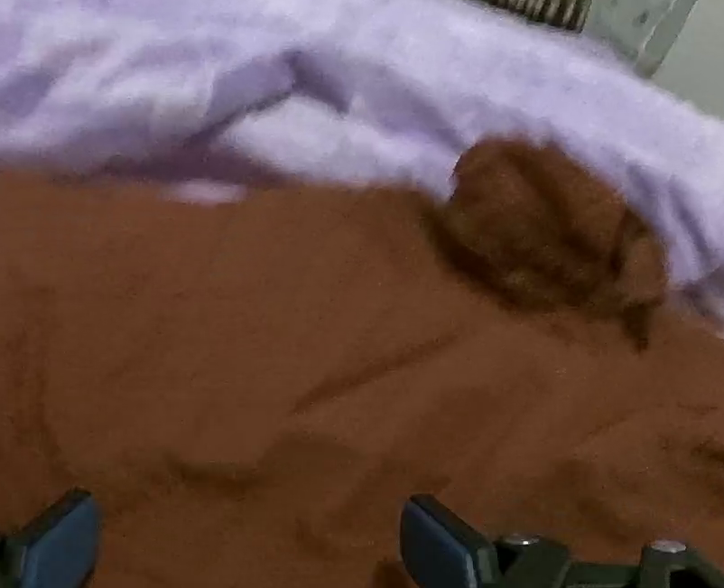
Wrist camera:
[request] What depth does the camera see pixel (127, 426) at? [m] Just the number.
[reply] 0.176
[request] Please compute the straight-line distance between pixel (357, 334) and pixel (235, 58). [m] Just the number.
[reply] 0.207
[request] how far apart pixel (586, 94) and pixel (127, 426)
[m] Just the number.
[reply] 0.548
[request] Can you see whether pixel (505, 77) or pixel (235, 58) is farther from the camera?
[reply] pixel (505, 77)
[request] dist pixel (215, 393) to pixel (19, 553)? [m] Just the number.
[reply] 0.110
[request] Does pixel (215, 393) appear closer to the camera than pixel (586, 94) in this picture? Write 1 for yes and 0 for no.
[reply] 1
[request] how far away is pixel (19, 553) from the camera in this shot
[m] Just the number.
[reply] 0.089
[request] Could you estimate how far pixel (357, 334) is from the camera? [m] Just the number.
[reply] 0.249
